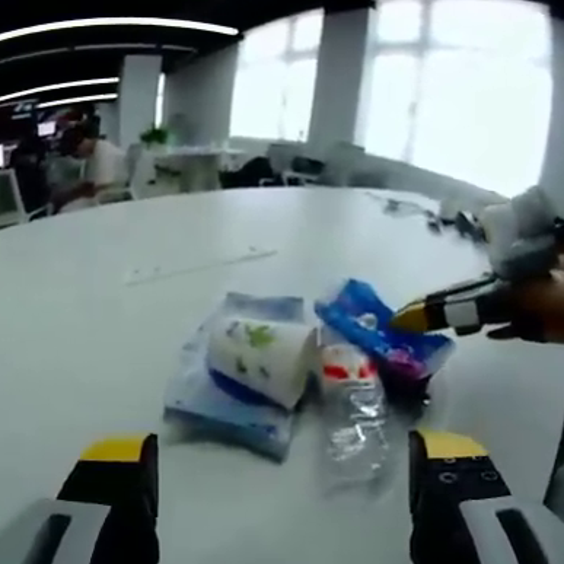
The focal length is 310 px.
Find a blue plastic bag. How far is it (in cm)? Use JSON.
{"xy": [410, 354], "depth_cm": 26.1}
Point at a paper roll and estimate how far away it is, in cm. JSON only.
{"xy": [264, 354], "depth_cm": 24.4}
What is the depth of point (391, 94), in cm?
215.8
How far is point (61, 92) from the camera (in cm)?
353.7
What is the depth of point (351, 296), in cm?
31.7
